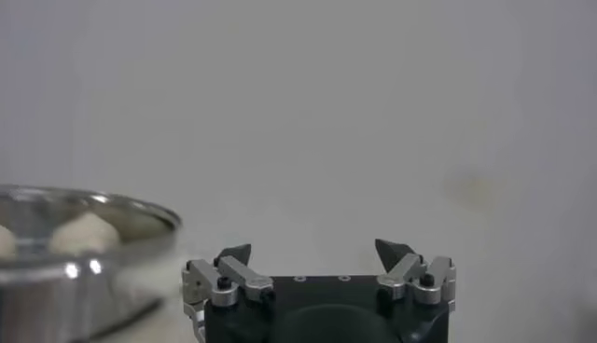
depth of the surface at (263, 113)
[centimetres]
62.6 centimetres from the camera.

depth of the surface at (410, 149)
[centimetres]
I'd say 57.4 centimetres.

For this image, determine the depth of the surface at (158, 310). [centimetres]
Looks like 29.9 centimetres.

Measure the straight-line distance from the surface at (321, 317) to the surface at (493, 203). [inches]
21.3 inches or so.

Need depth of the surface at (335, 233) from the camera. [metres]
The camera is 0.599 metres from the surface at (335, 233).

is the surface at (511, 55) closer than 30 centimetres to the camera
No

